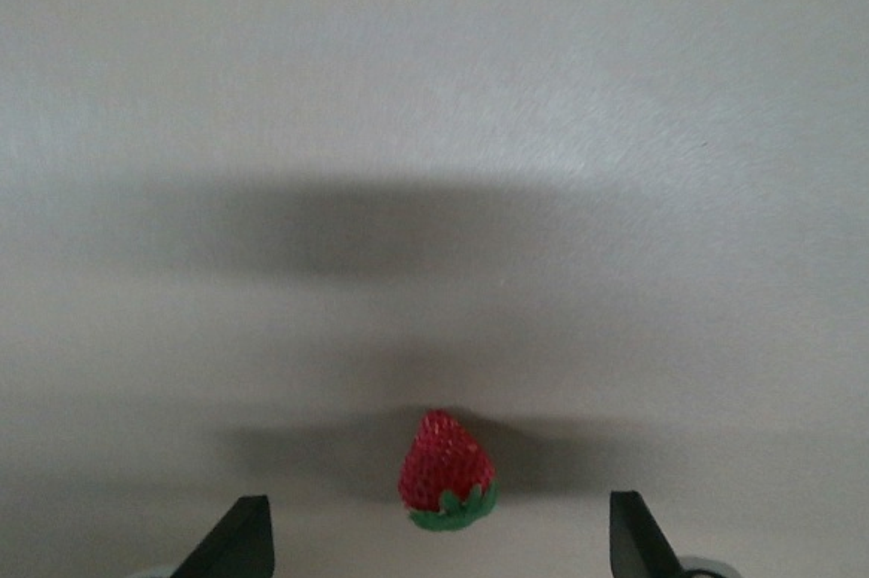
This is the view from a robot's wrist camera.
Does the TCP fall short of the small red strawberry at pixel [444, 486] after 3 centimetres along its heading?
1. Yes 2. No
2. No
